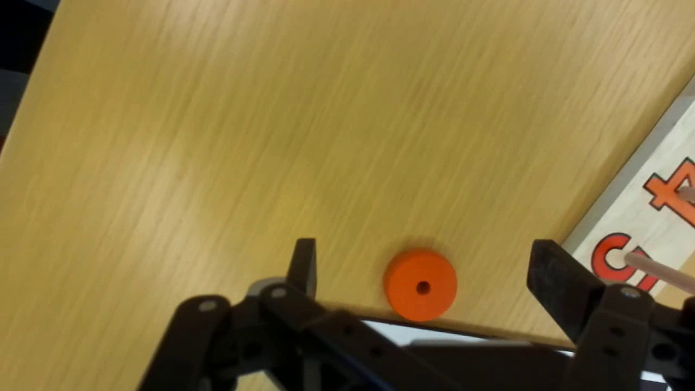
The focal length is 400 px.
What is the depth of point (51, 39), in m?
0.17
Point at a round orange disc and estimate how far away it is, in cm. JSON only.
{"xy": [409, 298], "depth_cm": 20.0}
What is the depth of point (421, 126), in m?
0.19
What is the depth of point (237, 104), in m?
0.18
